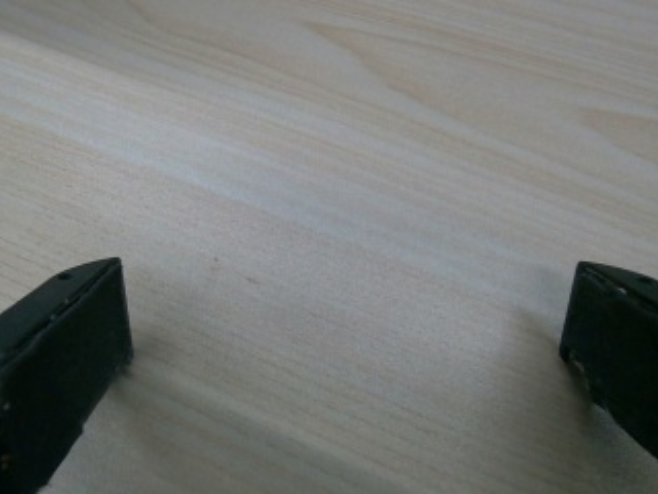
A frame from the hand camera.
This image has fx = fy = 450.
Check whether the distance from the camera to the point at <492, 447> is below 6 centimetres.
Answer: No.
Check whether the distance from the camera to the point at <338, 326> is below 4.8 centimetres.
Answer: No.
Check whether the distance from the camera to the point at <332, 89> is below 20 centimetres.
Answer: Yes.
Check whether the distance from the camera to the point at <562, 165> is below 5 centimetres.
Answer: No.
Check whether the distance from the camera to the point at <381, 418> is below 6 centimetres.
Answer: No.
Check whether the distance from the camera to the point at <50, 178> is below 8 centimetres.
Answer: No.
